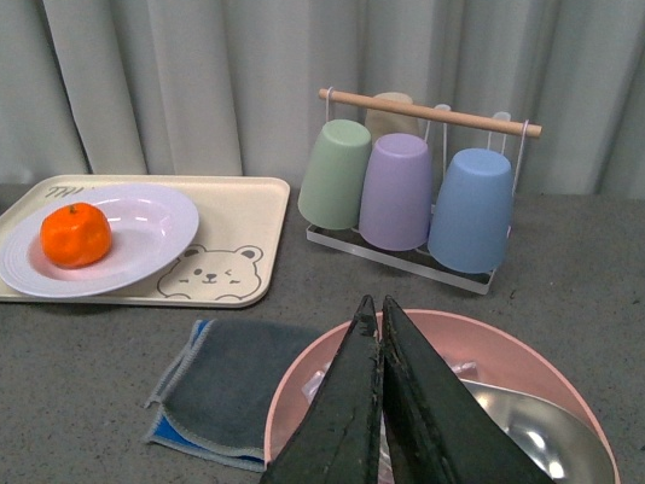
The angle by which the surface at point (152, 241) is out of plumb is 76°.
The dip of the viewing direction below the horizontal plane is 36°.
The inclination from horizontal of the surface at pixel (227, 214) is 1°.
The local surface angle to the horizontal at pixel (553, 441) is 47°.
